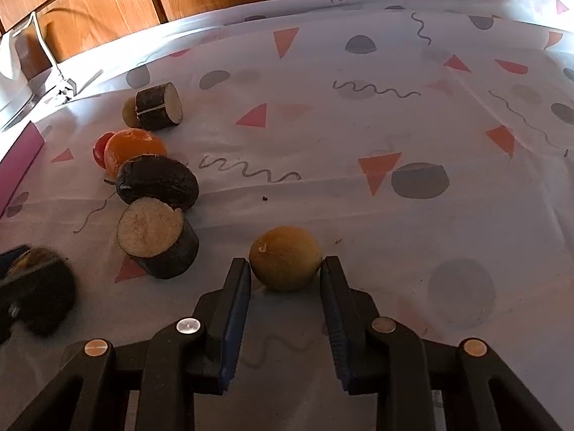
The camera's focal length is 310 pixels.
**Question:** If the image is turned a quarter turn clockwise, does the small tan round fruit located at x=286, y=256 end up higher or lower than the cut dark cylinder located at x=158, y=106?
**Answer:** lower

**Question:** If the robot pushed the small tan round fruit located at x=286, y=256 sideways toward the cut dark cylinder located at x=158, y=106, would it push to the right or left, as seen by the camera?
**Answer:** left

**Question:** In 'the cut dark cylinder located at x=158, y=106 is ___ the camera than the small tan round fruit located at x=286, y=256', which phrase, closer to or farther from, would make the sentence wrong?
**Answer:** closer to

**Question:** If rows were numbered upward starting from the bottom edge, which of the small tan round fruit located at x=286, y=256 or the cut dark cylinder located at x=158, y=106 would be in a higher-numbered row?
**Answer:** the cut dark cylinder

